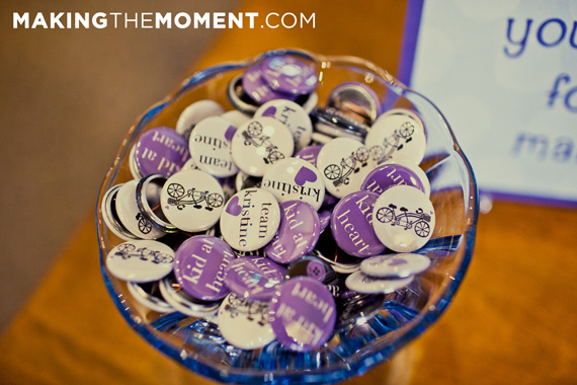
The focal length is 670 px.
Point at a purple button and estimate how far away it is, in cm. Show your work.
Pixel: (303, 314)
Edges: (302, 351), (303, 277)
Span in pixels = sqrt((303 - 302)**2 + (351 - 277)**2) = 74 px
Actual span ~ 2.5 cm
Distance = focal length * actual span / span in pixels = 670 * 2.5 / 74 = 22.6 cm
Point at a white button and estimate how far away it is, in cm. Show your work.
Pixel: (141, 260)
Edges: (106, 262), (173, 258)
Span in pixels = sqrt((173 - 106)**2 + (262 - 258)**2) = 67 px
Actual span ~ 2.5 cm
Distance = focal length * actual span / span in pixels = 670 * 2.5 / 67 = 25.0 cm
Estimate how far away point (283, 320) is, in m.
0.227
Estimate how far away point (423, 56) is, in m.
0.336
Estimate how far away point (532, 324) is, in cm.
31.8
